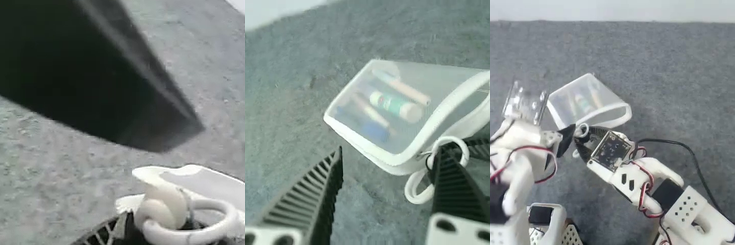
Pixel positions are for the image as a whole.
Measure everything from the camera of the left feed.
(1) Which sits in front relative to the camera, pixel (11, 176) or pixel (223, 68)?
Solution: Pixel (11, 176).
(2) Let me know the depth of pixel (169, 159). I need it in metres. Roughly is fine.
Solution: About 0.32 metres.
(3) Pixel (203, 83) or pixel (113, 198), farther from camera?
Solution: Pixel (203, 83).
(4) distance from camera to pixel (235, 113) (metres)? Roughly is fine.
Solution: About 0.36 metres.
